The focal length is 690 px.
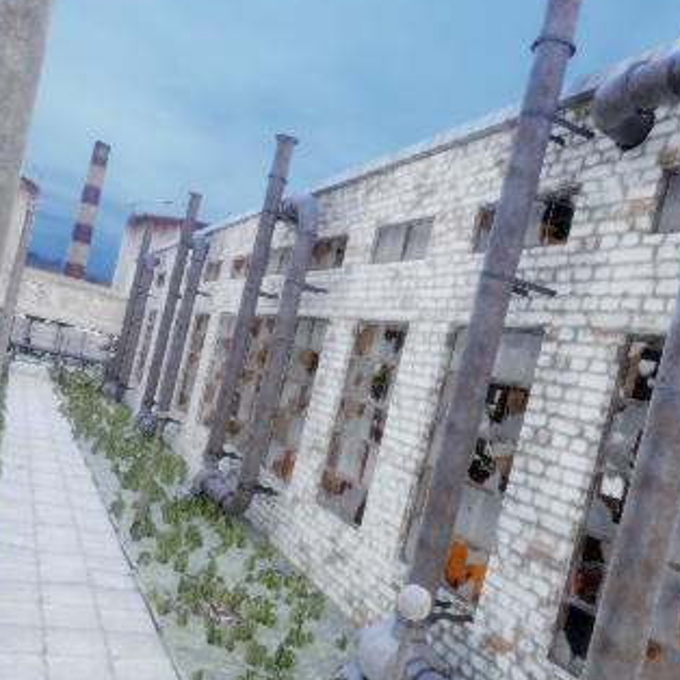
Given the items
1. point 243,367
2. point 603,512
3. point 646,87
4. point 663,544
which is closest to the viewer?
point 663,544

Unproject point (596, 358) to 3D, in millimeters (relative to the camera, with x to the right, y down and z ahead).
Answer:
(3966, 333, 11121)

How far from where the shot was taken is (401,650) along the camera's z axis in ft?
21.2

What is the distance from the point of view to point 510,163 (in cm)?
1224

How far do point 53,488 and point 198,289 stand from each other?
1725 cm

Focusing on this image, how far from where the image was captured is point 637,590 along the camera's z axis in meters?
8.11

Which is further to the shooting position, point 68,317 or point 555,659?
point 68,317

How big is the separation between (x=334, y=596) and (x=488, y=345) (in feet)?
26.1

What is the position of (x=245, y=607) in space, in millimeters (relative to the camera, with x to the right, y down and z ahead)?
(-1964, 5537, 13816)

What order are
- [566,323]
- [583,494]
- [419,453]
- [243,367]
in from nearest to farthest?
[583,494]
[566,323]
[419,453]
[243,367]

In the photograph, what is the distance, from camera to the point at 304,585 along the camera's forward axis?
52.5 feet

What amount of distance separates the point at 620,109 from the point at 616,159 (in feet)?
4.79

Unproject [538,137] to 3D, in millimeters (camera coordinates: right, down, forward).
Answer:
(3260, -3327, 12086)

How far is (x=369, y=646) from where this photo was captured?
1190 centimetres

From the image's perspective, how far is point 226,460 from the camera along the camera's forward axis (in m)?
25.7

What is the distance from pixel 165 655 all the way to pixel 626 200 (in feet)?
34.7

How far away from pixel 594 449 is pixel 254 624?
6.95 metres

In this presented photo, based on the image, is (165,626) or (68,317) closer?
(165,626)

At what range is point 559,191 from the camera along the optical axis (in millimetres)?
13033

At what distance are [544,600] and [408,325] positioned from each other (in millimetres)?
7516

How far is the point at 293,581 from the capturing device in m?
16.0

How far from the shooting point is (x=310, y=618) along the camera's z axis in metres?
14.8

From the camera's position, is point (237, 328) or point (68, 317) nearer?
point (237, 328)
